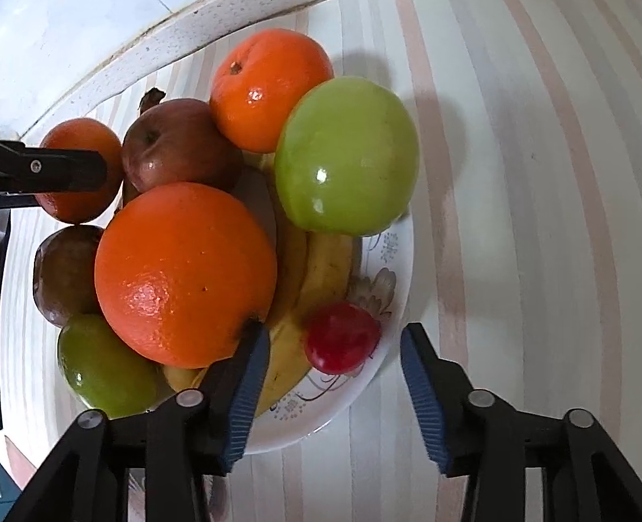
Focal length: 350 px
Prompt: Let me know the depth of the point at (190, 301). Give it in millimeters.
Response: 111mm

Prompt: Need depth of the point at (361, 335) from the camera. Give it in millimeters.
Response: 134mm

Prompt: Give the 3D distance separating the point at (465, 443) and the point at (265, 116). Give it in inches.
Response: 5.4in

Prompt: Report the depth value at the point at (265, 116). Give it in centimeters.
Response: 13.8cm

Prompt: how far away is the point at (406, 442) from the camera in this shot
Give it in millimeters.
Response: 151mm

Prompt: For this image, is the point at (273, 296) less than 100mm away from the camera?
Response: no

